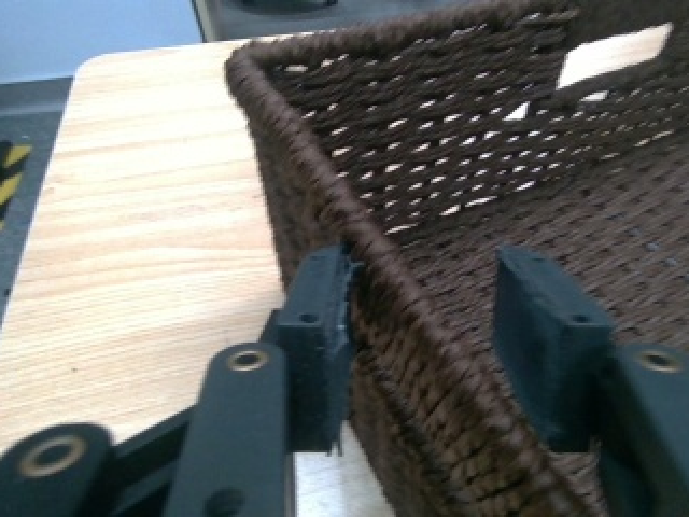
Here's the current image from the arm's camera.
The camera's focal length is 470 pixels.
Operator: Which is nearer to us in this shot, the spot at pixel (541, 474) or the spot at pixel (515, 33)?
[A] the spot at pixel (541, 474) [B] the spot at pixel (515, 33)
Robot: [A] the spot at pixel (541, 474)
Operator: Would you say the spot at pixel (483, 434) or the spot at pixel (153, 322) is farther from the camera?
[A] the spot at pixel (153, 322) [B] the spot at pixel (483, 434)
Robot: [A] the spot at pixel (153, 322)
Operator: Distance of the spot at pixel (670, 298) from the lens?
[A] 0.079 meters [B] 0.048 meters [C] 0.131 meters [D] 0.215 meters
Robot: [D] 0.215 meters
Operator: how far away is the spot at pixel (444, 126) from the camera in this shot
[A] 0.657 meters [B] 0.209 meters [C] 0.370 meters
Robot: [B] 0.209 meters
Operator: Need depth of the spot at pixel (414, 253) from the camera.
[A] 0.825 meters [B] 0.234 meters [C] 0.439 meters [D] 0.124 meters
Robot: [B] 0.234 meters
